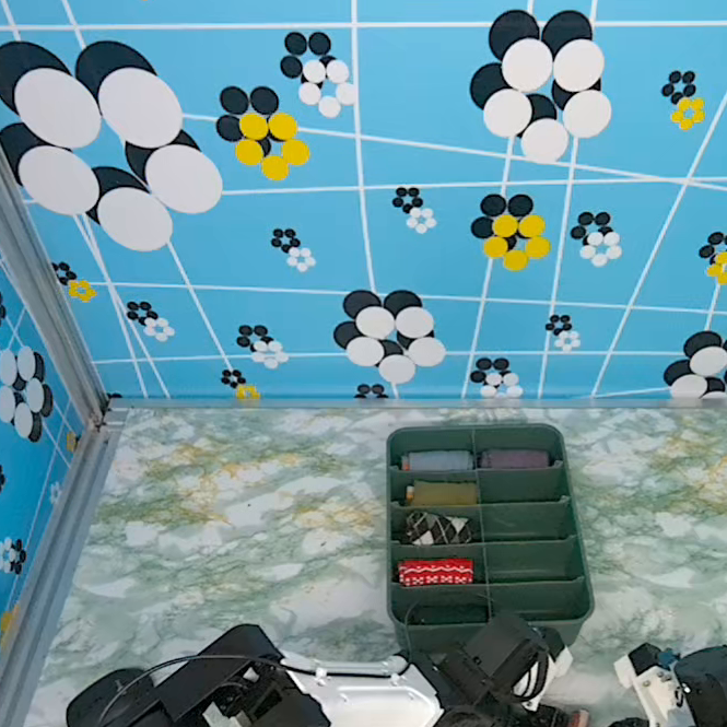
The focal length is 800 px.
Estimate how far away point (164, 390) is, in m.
1.254
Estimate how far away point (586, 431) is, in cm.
119.3
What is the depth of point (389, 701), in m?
0.605
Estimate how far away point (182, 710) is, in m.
0.505
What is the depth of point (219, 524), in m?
1.086
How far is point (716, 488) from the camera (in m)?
1.123
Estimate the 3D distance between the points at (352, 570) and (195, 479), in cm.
27.7
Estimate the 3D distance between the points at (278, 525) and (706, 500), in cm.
58.9
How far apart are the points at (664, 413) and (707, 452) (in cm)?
9.3
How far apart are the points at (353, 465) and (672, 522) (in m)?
0.450
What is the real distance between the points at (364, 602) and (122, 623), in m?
0.299
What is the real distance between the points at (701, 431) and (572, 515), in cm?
31.7
